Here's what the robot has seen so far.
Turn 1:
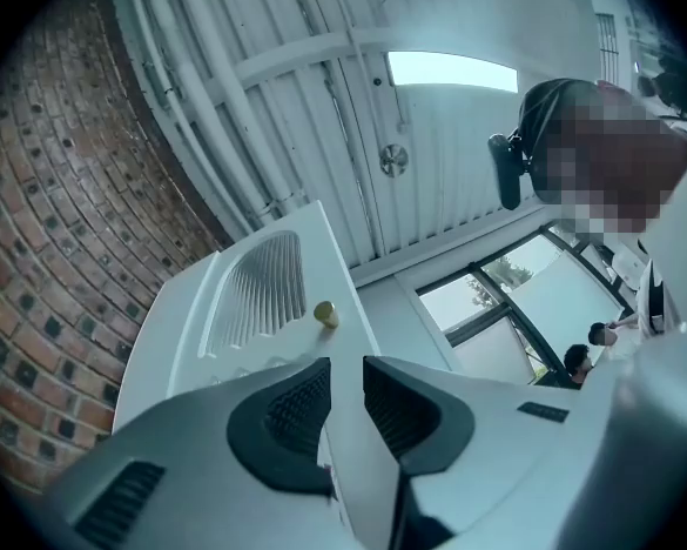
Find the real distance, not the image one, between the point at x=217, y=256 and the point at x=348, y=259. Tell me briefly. About 151.8 cm, straight-line.
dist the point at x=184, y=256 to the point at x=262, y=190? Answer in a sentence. I'd say 55.3 cm.
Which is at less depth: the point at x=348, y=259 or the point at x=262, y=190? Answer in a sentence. The point at x=262, y=190 is the nearer one.
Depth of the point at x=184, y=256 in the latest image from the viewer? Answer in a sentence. That's 59.1 cm.
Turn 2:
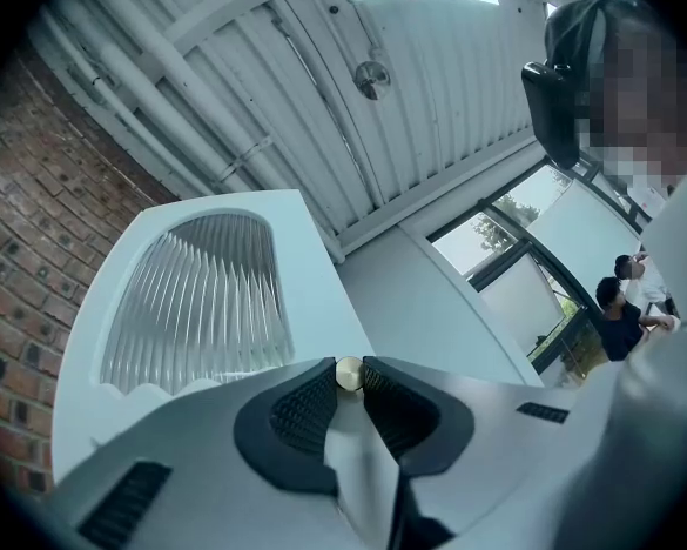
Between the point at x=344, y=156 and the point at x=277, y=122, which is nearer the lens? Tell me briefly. Going with the point at x=277, y=122.
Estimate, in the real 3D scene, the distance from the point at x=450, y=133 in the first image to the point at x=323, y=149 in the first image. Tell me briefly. About 111.3 cm apart.
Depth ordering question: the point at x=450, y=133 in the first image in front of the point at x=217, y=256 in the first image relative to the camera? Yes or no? No.
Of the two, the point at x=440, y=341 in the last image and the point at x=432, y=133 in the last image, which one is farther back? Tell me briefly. The point at x=432, y=133 in the last image, by depth.
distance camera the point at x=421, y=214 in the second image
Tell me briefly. About 154.3 cm.
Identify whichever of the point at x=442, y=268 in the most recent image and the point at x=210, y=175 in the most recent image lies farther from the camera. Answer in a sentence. I'd go with the point at x=442, y=268 in the most recent image.
